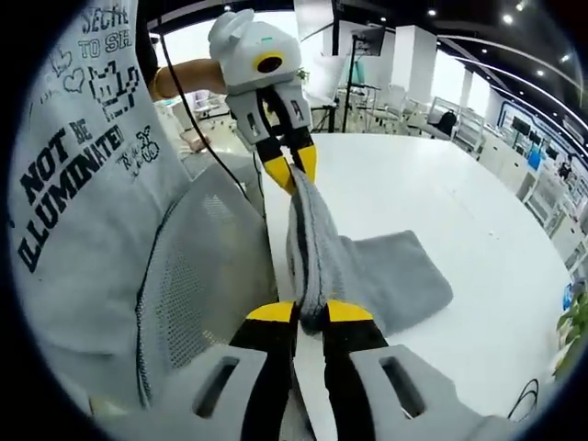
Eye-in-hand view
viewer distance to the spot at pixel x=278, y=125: 8.3 inches.
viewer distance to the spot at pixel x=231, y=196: 12.8 inches.
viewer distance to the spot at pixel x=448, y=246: 13.9 inches.
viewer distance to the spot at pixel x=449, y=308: 9.8 inches.
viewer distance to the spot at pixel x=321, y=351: 8.8 inches.
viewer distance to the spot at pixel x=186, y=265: 7.4 inches.
